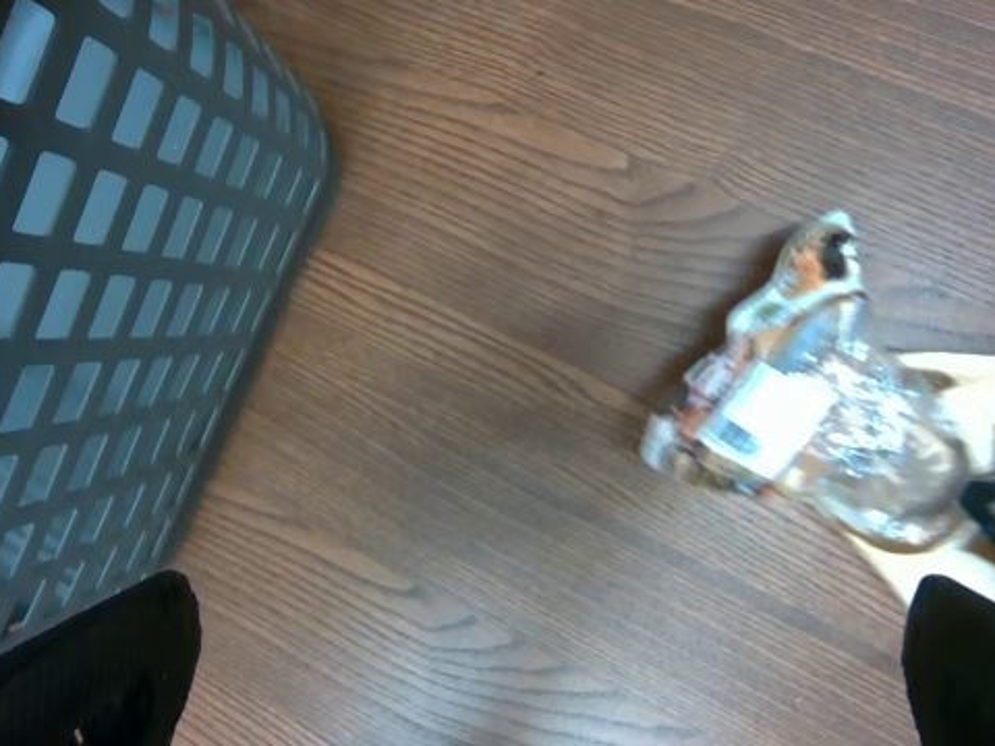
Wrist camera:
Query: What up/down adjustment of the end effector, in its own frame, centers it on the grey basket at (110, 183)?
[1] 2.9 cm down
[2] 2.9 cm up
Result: [2]
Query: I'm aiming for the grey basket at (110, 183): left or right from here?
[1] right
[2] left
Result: [2]
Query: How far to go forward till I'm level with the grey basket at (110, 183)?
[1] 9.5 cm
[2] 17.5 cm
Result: [2]
